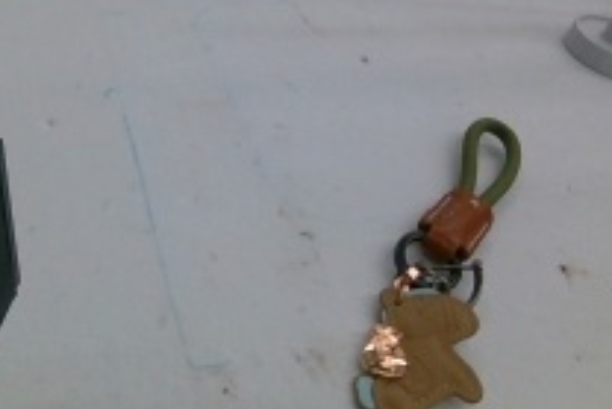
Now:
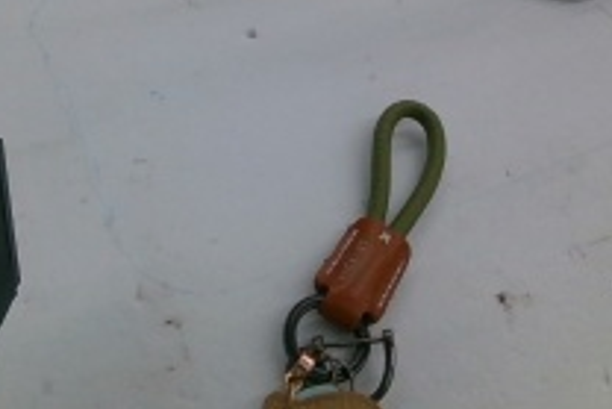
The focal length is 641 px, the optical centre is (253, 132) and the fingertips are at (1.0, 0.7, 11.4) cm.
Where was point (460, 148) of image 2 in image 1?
[530, 164]
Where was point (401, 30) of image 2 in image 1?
[483, 76]
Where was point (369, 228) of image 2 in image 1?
[461, 195]
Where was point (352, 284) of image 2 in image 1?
[448, 229]
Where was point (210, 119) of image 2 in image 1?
[333, 109]
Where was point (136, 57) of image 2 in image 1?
[276, 59]
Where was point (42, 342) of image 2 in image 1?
[208, 229]
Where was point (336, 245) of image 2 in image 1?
[435, 204]
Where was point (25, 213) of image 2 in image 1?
[193, 144]
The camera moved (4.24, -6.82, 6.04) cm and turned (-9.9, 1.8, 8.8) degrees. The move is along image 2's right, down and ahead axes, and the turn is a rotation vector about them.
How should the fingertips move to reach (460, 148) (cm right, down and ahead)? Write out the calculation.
Match in image 1: (530, 164)
Lens distortion: small
With the camera's turn undone = (530, 164) rotated by (9.9, -1.8, -8.8) degrees = (503, 12)
Disparity in y = 12 - 148 = -136 px
Pixels from centre = 12 - 132 = -120 px
Depth = (focal length × move down - pixels from centre × move ahead) / disparity = (641 × (-6.82) - (-120) × 6.04) / (-136) = (-4371.62 - (-724.8)) / (-136) = -3646.82 / (-136) = 26.8 cm
Right of the camera = (x - centre x) × depth / focal length = (460 - 253) × 26.8 / 641 = 8.7 cm
Down from the camera = (y - centre y) × depth / focal length = (148 - 132) × 26.8 / 641 = 0.7 cm
Offset = (right, down, depth) - fingertips = (8.7, 0.7, 26.8) - (1.0, 0.7, 11.4) = (7.7, 0.0, 15.4) cm
Would closing now pinch that exact spot? no
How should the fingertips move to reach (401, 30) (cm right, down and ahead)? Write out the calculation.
Match in image 1: (483, 76)
Lens distortion: small
With the camera's turn undone = (483, 76) rotated by (9.9, -1.8, -8.8) degrees = (448, -71)
Disparity in y = -71 - 30 = -101 px
Pixels from centre = -71 - 132 = -203 px
Depth = (focal length × move down - pixels from centre × move ahead) / disparity = (641 × (-6.82) - (-203) × 6.04) / (-101) = (-4371.62 - (-1226.12)) / (-101) = -3145.5 / (-101) = 31.1 cm
Right of the camera = (x - centre x) × depth / focal length = (401 - 253) × 31.1 / 641 = 7.2 cm
Down from the camera = (y - centre y) × depth / focal length = (30 - 132) × 31.1 / 641 = -4.9 cm
Offset = (right, down, depth) - fingertips = (7.2, -4.9, 31.1) - (1.0, 0.7, 11.4) = (6.2, -5.6, 19.7) cm
Would closing now pinch that exact spot? no
